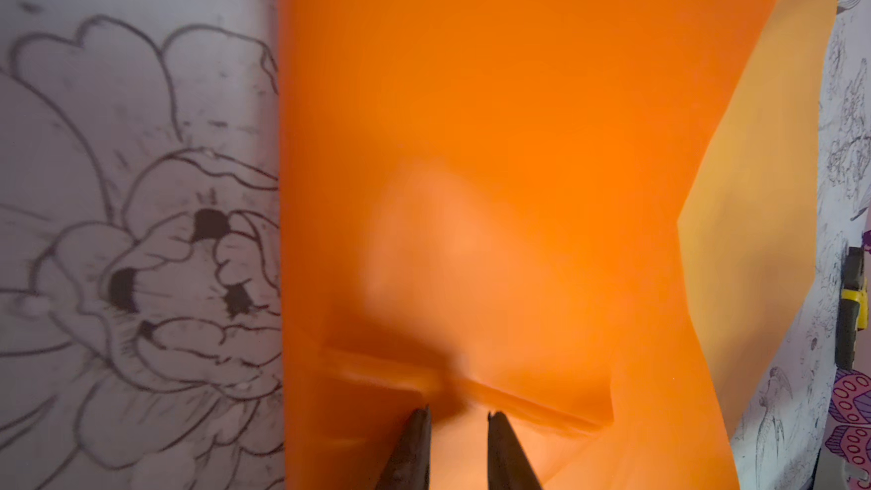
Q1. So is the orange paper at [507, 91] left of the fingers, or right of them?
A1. It's right for the orange paper at [507, 91].

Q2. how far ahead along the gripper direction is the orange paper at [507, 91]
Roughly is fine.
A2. Still 0.04 meters.

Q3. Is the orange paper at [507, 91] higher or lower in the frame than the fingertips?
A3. In the frame, the orange paper at [507, 91] appears higher than the fingertips.

